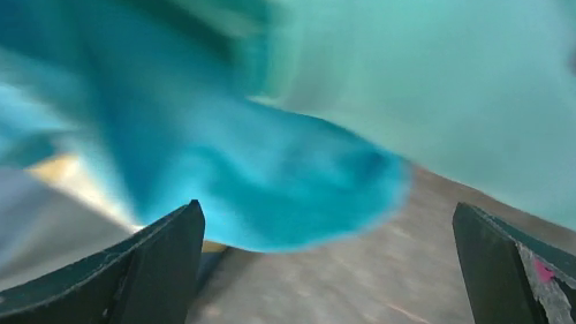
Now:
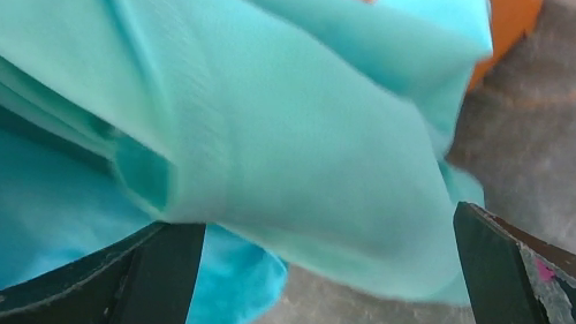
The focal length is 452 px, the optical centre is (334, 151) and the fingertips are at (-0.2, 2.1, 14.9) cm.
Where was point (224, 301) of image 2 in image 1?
[342, 208]
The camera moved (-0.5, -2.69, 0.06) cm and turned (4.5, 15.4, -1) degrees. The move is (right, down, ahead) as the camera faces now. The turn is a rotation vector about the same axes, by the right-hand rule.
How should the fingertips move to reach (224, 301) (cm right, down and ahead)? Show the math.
Same point in image 1: (342, 208)
Lens distortion: small
Corrected for the turn = (342, 208) rotated by (-4.5, -15.4, 1) degrees = (216, 246)
Parallax in y = 246 − 301 = -55 px
Pixels from centre = 246 − 151 = 95 px
Depth = (focal length × move down − pixels from centre × move ahead) / parallax = (452 × (-2.69) − 95 × 0.06) / (-55) = (-1215.88 − 5.7) / (-55) = -1221.58 / (-55) = 22.2 cm
Right of the camera = (x − centre x) × depth / focal length = (224 − 334) × 22.2 / 452 = -5.4 cm
Down from the camera = (y − centre y) × depth / focal length = (301 − 151) × 22.2 / 452 = 7.4 cm
Offset = (right, down, depth) − fingertips = (-5.4, 7.4, 22.2) − (-0.2, 2.1, 14.9) = (-5.2, 5.3, 7.3) cm
Would closing now pinch that exact spot? no
